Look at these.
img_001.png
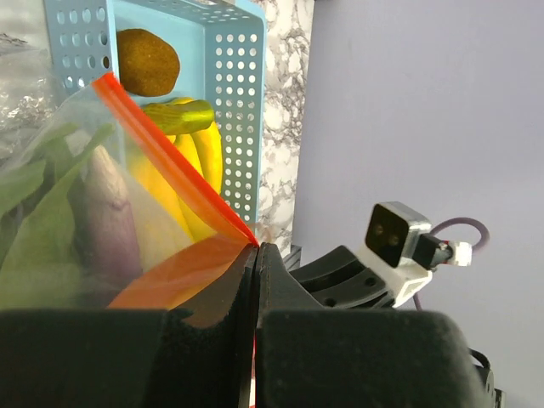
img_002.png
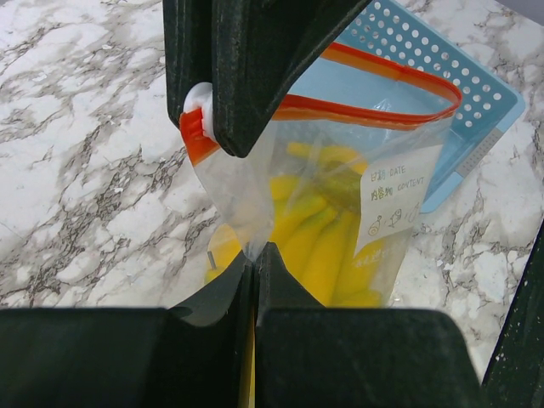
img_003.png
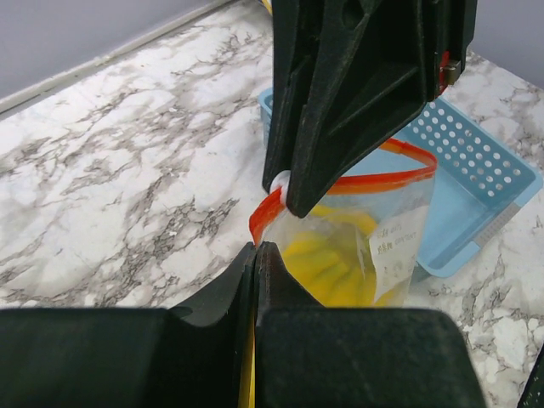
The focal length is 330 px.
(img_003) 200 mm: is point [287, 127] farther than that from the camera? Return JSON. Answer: {"answer": false}
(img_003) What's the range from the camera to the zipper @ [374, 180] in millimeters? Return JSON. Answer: {"answer_mm": 193}
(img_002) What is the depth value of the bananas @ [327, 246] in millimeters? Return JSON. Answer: {"answer_mm": 294}
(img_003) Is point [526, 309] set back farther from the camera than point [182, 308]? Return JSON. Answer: {"answer": true}
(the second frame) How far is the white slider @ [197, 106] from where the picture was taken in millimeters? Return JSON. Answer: {"answer_mm": 87}
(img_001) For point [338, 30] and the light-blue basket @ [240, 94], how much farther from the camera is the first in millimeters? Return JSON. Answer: {"answer_mm": 294}
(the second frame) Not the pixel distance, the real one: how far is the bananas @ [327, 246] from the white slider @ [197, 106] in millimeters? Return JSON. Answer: {"answer_mm": 226}
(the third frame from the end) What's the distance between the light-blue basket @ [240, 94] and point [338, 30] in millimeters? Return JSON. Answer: {"answer_mm": 420}
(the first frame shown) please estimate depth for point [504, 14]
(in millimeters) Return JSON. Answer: {"answer_mm": 580}
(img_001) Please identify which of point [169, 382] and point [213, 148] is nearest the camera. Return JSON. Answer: {"answer": "point [169, 382]"}
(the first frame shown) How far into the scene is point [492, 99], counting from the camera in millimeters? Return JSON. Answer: {"answer_mm": 616}
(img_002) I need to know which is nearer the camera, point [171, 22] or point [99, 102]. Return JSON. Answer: {"answer": "point [171, 22]"}
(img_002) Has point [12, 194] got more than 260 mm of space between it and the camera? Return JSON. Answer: {"answer": true}
